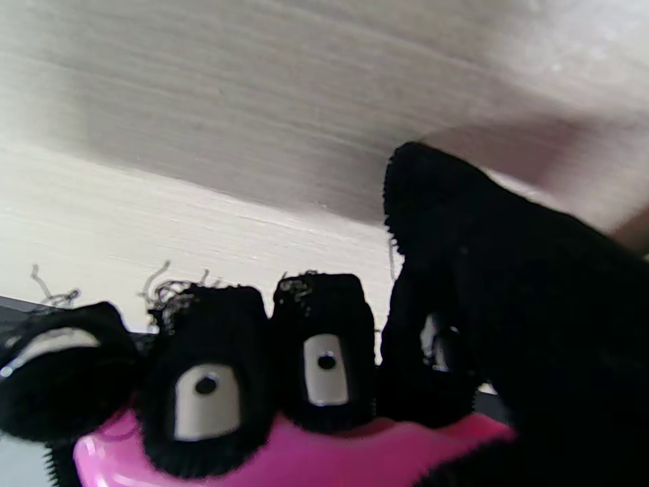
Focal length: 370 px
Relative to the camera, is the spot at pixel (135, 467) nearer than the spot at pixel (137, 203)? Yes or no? yes
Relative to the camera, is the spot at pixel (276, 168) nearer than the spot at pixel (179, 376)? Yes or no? no
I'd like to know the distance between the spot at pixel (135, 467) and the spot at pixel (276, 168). 0.077 m
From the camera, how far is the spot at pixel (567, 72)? 0.068 m
